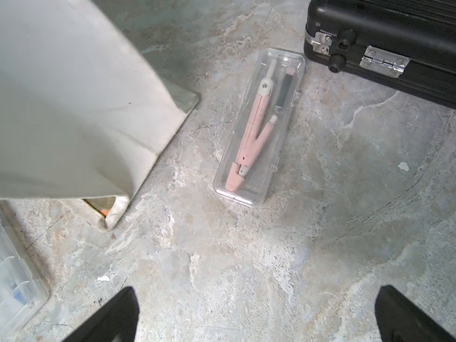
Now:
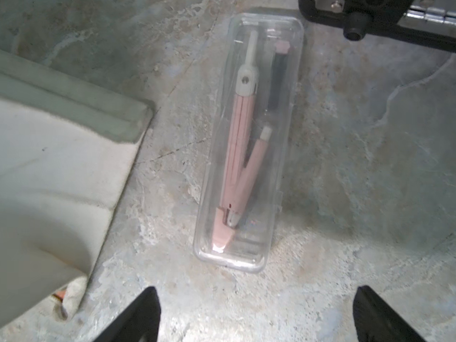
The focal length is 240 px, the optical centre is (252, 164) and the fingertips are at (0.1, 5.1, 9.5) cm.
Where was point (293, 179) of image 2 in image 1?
[287, 154]
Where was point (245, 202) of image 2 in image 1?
[253, 161]
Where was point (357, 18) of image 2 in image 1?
[336, 58]
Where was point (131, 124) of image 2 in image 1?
[184, 103]
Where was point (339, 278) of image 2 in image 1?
[311, 224]
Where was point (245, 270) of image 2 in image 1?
[246, 209]
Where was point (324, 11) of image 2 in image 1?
[318, 53]
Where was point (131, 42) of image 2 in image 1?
[193, 56]
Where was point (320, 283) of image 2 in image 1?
[297, 226]
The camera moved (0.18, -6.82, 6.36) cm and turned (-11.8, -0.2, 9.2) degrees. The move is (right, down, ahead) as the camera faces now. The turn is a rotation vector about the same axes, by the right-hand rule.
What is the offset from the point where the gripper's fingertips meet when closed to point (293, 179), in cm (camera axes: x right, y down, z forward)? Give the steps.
In image 1: (287, 154)
Lens distortion: small
With the camera's turn undone = (287, 154) rotated by (11.8, 0.2, -9.2) degrees = (283, 98)
Disparity in y = 98 - 179 = -81 px
Pixels from centre = 98 - 164 = -66 px
Depth = (focal length · move down - pixels from centre · move ahead) / disparity = (240 · (-6.82) - (-66) · 6.36) / (-81) = (-1636.8 - (-419.76)) / (-81) = -1217.04 / (-81) = 15.0 cm
Right of the camera = (x - centre x) · depth / focal length = (293 - 252) · 15.0 / 240 = 2.6 cm
Down from the camera = (y - centre y) · depth / focal length = (179 - 164) · 15.0 / 240 = 0.9 cm
Offset = (right, down, depth) - fingertips = (2.6, 0.9, 15.0) - (0.1, 5.1, 9.5) = (2.5, -4.2, 5.5) cm
Would closing now pinch that exact spot? no
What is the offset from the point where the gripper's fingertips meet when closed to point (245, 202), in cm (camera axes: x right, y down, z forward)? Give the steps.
In image 1: (253, 161)
Lens distortion: small
With the camera's turn undone = (253, 161) rotated by (11.8, 0.2, -9.2) degrees = (249, 111)
Disparity in y = 111 - 202 = -91 px
Pixels from centre = 111 - 164 = -53 px
Depth = (focal length · move down - pixels from centre · move ahead) / disparity = (240 · (-6.82) - (-53) · 6.36) / (-91) = (-1636.8 - (-337.08)) / (-91) = -1299.72 / (-91) = 14.3 cm
Right of the camera ≈ -0.4 cm
Down from the camera ≈ 2.1 cm
Offset = (right, down, depth) - fingertips = (-0.4, 2.1, 14.3) - (0.1, 5.1, 9.5) = (-0.5, -3.0, 4.8) cm
Would closing now pinch that exact spot? no
